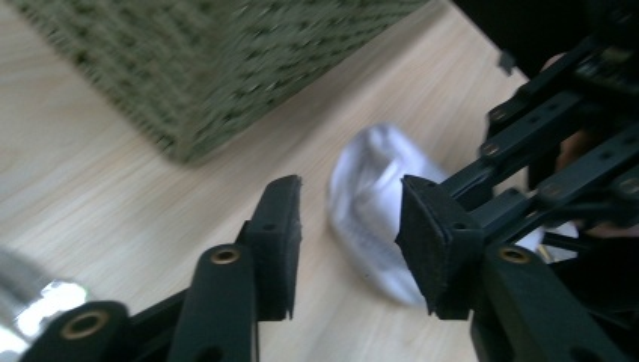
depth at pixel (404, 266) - 6.2 inches
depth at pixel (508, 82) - 14.3 inches
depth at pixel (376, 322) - 6.0 inches
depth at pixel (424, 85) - 10.6 inches
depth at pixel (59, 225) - 4.4 inches
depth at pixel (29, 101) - 4.8 inches
